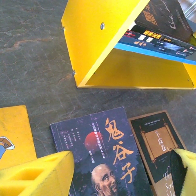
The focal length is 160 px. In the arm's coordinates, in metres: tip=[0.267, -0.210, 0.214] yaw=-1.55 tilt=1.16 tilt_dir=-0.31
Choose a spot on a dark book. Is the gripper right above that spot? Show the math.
Dark book: pixel (101, 159)
Where the gripper would land: (43, 186)
Offset right in the image ≈ 0.084 m
Offset up in the image ≈ 0.046 m
Image right, in the arm's axes = (cos(yaw), sin(yaw)) = (cos(-1.55), sin(-1.55)) = (0.021, -1.000)
Image up, in the arm's axes = (-sin(yaw), cos(yaw)) = (1.000, 0.021)
Move = offset right × image right + offset up × image up = 0.084 × (0.021, -1.000) + 0.046 × (1.000, 0.021) = (0.048, -0.083) m
Target = tip + move = (0.267, -0.210) + (0.048, -0.083) = (0.315, -0.293) m
Length of the move = √(0.048² + (-0.083)²) = 0.096 m
Lined up (within 0.02 m)? 0.096 ≥ 0.02, so no
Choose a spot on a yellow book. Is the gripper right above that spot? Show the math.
Yellow book: pixel (10, 130)
Where the gripper would land: (43, 186)
Offset right in the image ≈ -0.065 m
Offset up in the image ≈ 0.066 m
Image right, in the arm's axes = (cos(yaw), sin(yaw)) = (cos(-1.55), sin(-1.55)) = (0.021, -1.000)
Image up, in the arm's axes = (-sin(yaw), cos(yaw)) = (1.000, 0.021)
Move = offset right × image right + offset up × image up = -0.065 × (0.021, -1.000) + 0.066 × (1.000, 0.021) = (0.065, 0.066) m
Target = tip + move = (0.267, -0.210) + (0.065, 0.066) = (0.332, -0.144) m
Length of the move = √(0.065² + 0.066²) = 0.093 m
Lined up (within 0.02 m)? 0.093 ≥ 0.02, so no
